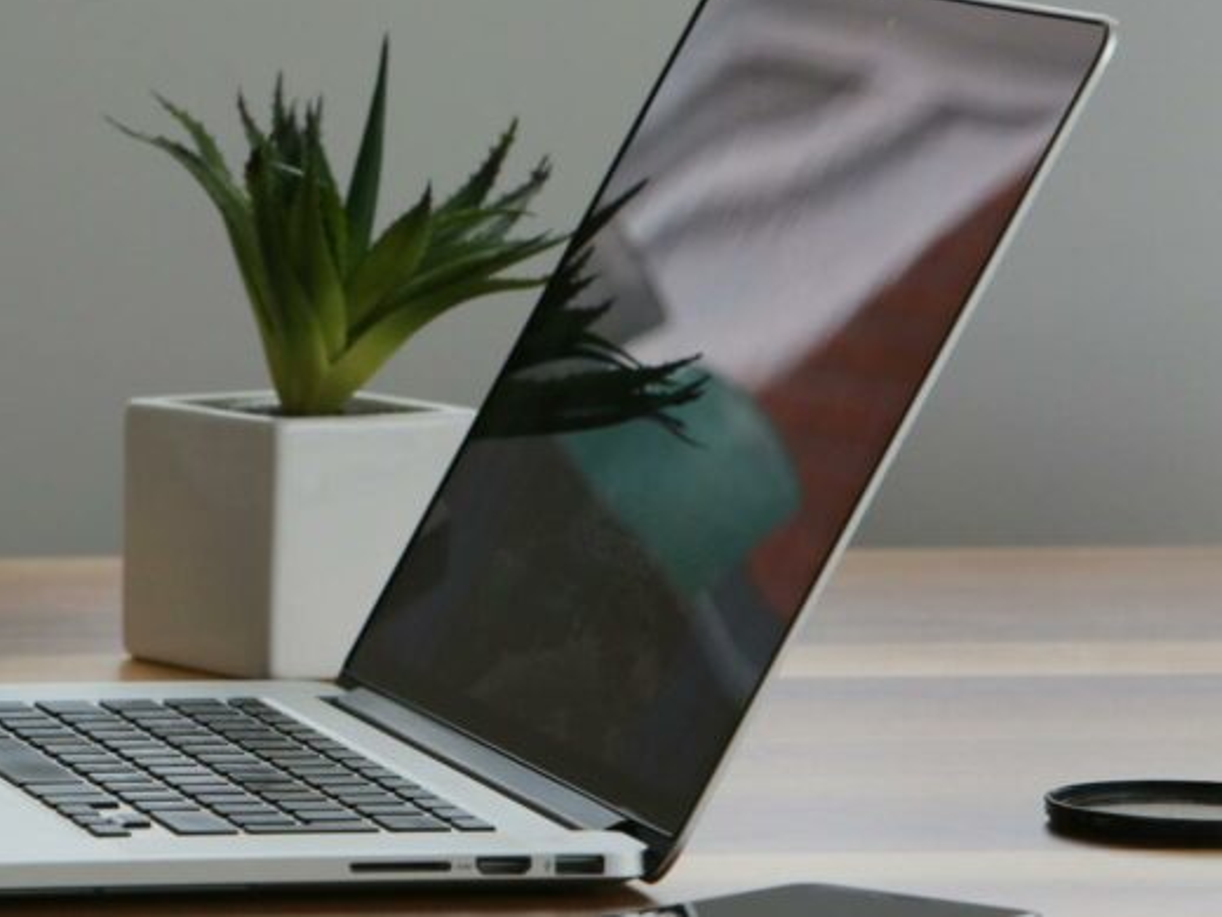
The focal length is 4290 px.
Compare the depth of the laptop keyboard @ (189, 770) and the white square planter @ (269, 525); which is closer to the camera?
the laptop keyboard
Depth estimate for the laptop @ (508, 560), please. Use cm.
~113 cm
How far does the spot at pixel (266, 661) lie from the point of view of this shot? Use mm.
~1218 mm
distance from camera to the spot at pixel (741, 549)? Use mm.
~1022 mm
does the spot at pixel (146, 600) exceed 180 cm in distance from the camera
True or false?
false
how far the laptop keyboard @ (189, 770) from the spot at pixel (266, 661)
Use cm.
~19 cm
